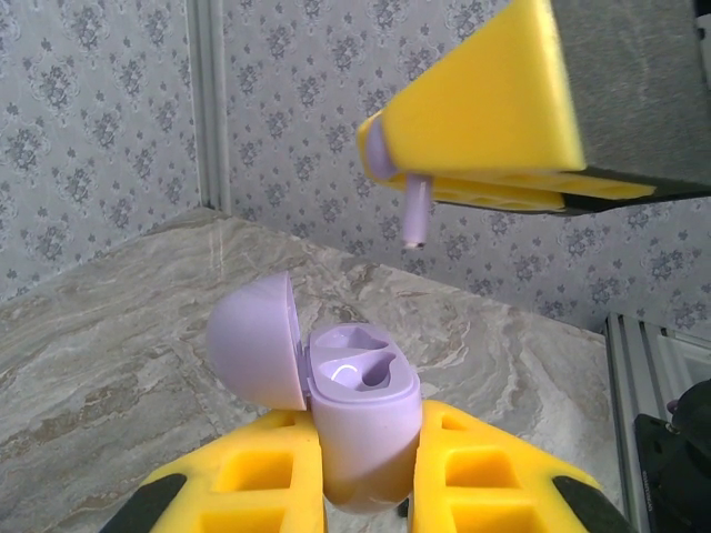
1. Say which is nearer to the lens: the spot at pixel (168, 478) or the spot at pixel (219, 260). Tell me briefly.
It looks like the spot at pixel (168, 478) is nearer.
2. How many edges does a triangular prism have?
A triangular prism has nine edges.
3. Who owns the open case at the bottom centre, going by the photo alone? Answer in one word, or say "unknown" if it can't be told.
Unknown
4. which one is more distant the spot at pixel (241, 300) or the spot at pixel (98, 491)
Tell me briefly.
The more distant is the spot at pixel (98, 491).
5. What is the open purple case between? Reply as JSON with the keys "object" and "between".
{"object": "open purple case", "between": "two yellow gripper fingers"}
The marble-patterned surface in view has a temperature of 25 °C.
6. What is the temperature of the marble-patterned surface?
The marble-patterned surface is at 25 °C.
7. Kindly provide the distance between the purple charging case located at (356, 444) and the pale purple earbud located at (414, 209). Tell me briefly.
I get 51 mm.
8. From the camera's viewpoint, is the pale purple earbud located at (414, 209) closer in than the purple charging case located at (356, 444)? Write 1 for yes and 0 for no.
0
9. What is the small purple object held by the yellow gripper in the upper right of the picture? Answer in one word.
Earbud
